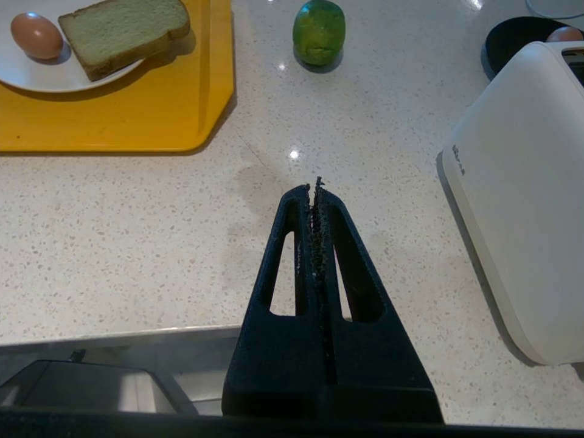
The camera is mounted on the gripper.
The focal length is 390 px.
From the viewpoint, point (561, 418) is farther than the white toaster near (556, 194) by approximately 4.5 cm.
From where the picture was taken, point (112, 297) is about 31.8 cm away.
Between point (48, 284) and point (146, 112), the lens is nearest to point (48, 284).
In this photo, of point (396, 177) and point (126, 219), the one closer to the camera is point (126, 219).
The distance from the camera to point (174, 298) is 32.5 cm.
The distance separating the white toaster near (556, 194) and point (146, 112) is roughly 37.9 cm.
